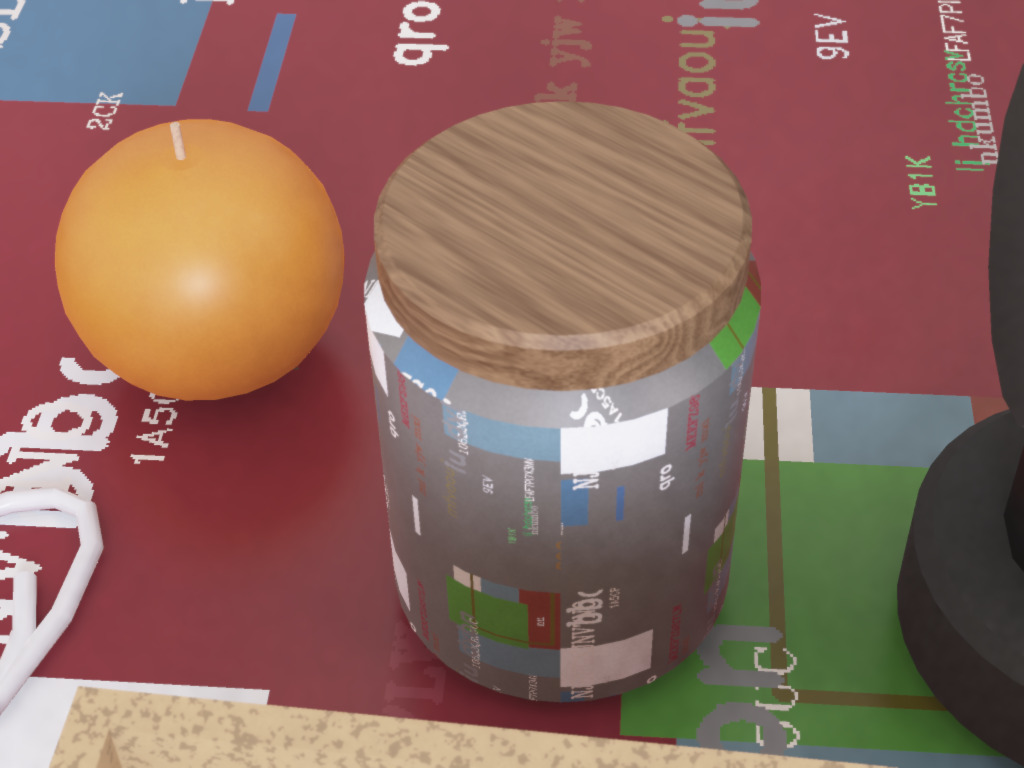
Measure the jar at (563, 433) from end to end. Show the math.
Real size: about 13.8 cm
Endpoints: (563, 101), (563, 701)
Apparent size = 701 - 101 = 600 px
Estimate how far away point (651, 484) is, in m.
0.350
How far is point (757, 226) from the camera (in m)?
0.525
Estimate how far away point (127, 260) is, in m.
0.430
